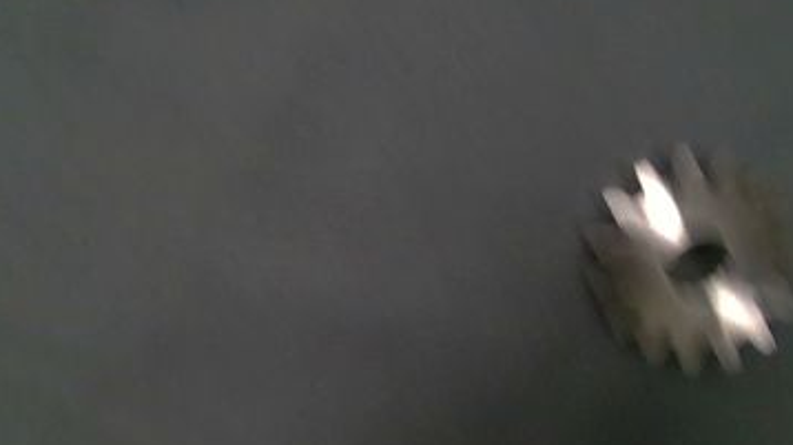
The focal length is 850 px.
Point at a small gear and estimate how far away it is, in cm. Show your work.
Pixel: (694, 255)
Edge pixels: (641, 162), (741, 362)
Span in the image = √((741 - 641)² + (362 - 162)²) = 224 px
Physical span ≈ 6.2 cm
Distance from the camera = focal length × physical span / span in the image = 850 × 6.2 / 224 = 23.5 cm
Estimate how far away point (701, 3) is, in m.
0.210
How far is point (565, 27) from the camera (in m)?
0.215
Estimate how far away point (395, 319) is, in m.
0.236
